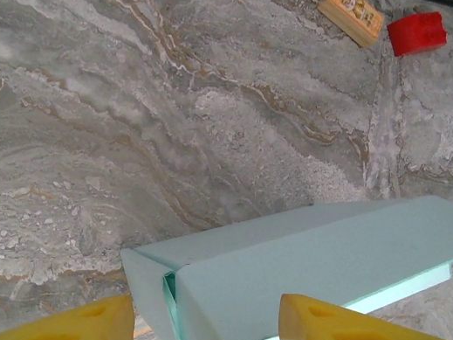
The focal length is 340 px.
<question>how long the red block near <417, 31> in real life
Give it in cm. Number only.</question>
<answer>5.2</answer>
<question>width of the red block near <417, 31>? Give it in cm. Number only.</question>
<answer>3.4</answer>
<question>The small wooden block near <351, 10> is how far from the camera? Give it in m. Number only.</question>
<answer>0.294</answer>
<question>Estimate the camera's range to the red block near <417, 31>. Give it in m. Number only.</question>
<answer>0.318</answer>
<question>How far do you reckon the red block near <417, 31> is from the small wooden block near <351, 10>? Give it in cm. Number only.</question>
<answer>7.7</answer>
